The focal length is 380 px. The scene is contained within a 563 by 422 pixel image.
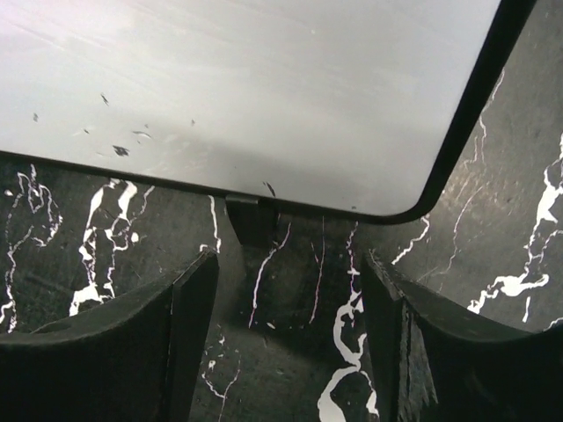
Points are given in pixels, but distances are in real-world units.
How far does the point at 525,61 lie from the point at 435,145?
3.40 inches

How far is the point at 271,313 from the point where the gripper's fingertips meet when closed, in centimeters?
4.5

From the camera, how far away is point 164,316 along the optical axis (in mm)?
94

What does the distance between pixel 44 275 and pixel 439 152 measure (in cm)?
19.9

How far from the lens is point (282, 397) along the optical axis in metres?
0.183

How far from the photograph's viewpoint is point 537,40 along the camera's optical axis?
0.156m

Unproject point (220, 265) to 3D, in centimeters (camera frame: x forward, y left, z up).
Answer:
(18.6, 2.9, -2.6)

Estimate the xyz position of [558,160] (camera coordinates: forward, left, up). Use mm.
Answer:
(156, -120, 22)

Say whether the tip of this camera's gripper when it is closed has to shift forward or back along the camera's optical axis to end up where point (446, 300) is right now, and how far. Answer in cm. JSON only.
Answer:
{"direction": "back", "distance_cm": 6.0}

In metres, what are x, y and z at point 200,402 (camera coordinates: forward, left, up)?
(0.191, 0.040, -0.095)

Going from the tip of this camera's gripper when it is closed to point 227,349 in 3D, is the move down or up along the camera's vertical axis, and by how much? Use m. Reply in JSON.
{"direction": "down", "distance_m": 0.048}

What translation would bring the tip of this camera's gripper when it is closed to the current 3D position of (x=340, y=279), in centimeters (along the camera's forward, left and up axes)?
(2.6, -2.5, -1.2)

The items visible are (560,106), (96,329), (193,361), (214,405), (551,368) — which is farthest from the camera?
(214,405)

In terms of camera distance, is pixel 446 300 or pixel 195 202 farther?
pixel 195 202

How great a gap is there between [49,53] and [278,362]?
152 mm

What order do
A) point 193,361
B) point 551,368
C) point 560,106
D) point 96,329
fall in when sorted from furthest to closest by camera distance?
point 560,106, point 193,361, point 96,329, point 551,368

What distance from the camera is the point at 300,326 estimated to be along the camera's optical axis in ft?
0.590

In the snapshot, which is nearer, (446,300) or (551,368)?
(551,368)

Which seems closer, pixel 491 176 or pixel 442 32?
pixel 442 32

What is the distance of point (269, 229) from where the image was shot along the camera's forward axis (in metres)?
0.171

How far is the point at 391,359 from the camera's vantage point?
0.319 ft

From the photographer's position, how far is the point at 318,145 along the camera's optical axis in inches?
4.64

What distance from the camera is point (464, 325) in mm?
72

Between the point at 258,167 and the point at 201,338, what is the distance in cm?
6.0

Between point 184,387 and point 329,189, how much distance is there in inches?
3.03

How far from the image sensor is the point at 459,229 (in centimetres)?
16.5

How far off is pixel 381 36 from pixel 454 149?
45 millimetres
